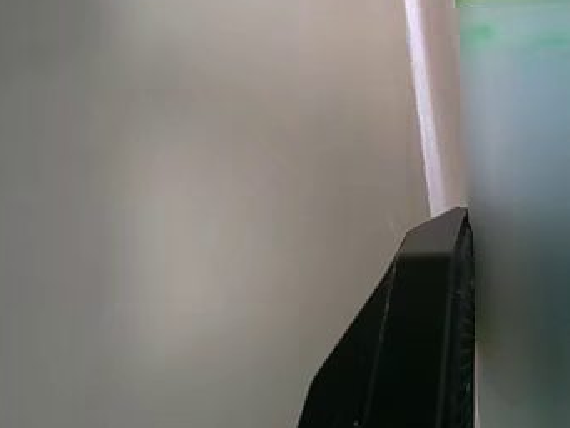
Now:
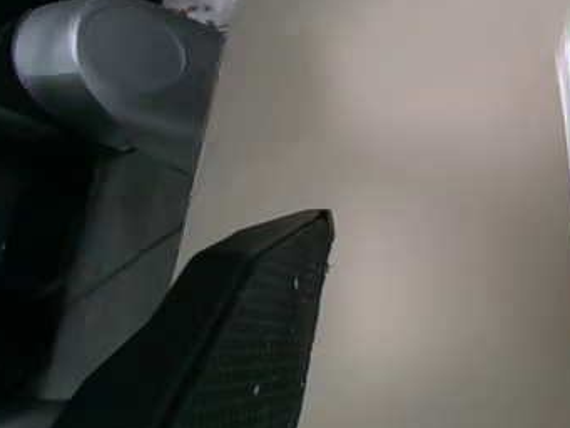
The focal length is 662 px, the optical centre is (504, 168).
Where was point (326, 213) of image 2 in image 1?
on the gripper
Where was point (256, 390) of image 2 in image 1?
on the gripper
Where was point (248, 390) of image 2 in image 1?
on the gripper
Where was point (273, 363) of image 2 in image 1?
on the gripper
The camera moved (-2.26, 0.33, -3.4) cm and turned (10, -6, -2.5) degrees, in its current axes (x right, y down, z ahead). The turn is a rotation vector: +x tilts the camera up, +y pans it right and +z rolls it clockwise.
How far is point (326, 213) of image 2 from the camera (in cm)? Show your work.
Same point in image 1: it moves with the camera, so can't triangulate
Depth by eye ≈ 10.0 cm
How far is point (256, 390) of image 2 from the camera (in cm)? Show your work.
Same point in image 1: it moves with the camera, so can't triangulate
Depth by eye ≈ 7.1 cm
